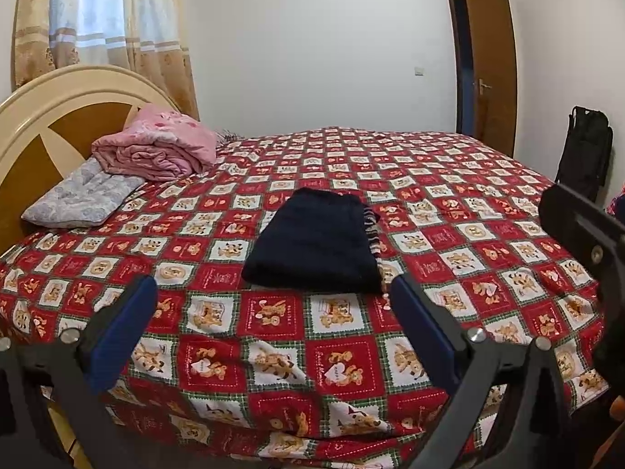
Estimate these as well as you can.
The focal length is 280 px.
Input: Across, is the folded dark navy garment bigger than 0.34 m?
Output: no
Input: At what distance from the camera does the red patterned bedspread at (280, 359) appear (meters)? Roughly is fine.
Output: ~0.30 m
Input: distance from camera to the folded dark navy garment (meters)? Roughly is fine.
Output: ~0.45 m
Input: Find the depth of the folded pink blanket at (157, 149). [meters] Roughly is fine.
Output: ~1.00 m
